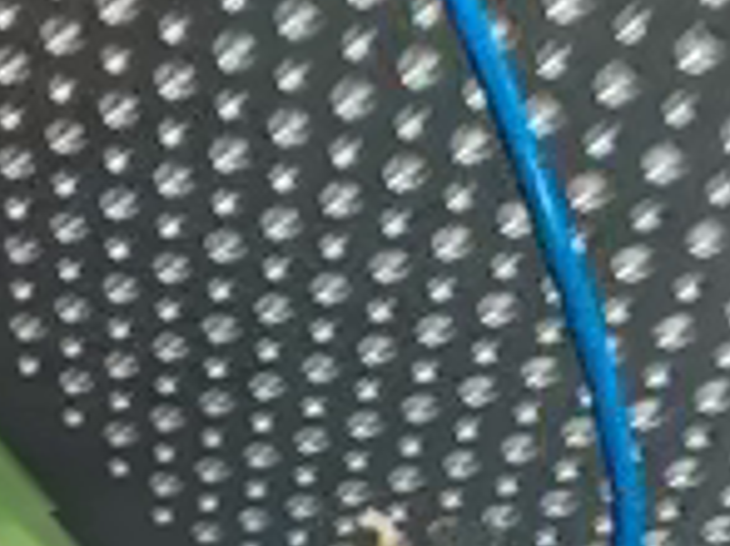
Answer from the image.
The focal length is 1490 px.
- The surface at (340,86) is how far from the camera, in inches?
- Approximately 13.5 inches.
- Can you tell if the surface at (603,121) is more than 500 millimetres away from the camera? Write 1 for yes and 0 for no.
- 0
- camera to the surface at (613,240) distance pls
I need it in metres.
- I'd say 0.333 metres.
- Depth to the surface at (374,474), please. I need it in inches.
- Around 16.4 inches.
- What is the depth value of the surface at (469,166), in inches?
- 13.3 inches, roughly.
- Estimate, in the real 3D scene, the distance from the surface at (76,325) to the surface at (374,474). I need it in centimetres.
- About 9.0 centimetres.
